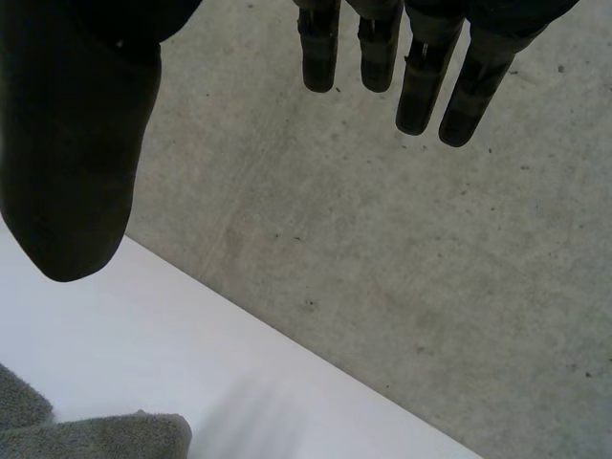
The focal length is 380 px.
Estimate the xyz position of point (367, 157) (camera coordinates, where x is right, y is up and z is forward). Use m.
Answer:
(0.108, 0.115, 0.629)

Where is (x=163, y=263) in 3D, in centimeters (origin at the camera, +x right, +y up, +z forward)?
(-25.4, -6.8, 69.1)

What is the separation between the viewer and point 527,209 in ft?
1.90

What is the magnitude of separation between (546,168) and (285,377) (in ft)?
1.67

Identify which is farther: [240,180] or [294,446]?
[240,180]

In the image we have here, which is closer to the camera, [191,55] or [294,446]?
[294,446]

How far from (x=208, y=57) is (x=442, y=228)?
506mm

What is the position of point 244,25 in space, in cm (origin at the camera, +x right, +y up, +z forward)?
(-10.2, 35.4, 65.9)

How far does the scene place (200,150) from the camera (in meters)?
0.69

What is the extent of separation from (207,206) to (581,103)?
2.053 feet

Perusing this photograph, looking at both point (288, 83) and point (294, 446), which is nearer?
point (294, 446)

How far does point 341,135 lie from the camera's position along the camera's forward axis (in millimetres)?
636

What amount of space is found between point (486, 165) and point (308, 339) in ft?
1.37

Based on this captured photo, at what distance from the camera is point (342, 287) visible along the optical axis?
2.152 feet

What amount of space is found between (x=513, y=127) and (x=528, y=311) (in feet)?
0.95

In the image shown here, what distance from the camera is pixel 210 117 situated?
2.248ft

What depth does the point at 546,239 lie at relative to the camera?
577 millimetres

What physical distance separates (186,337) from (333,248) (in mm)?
276

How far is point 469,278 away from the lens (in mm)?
608

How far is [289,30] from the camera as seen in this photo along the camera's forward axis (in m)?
0.64

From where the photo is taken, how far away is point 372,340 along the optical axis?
0.65 meters
